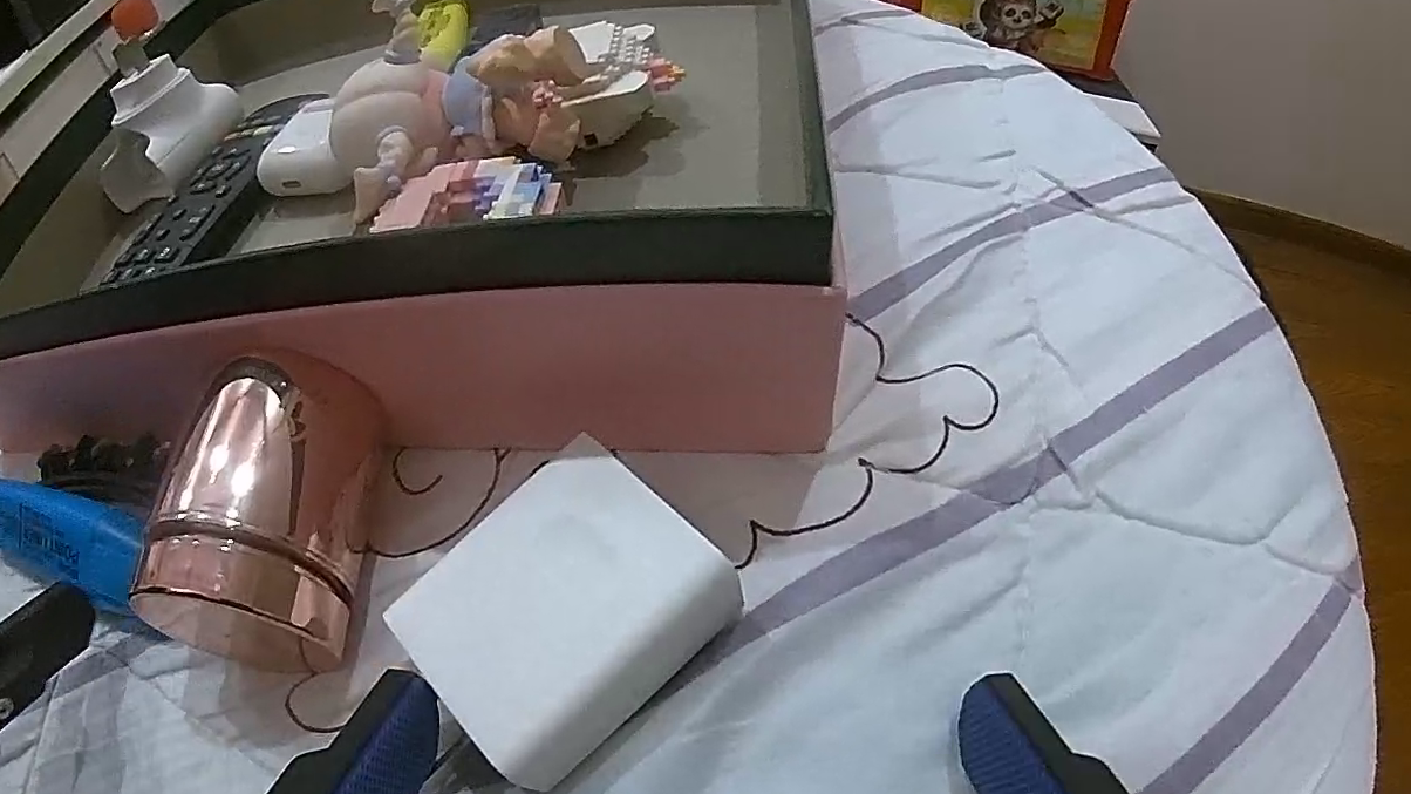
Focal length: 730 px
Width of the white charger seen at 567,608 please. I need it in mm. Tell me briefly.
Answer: Somewhere near 48 millimeters.
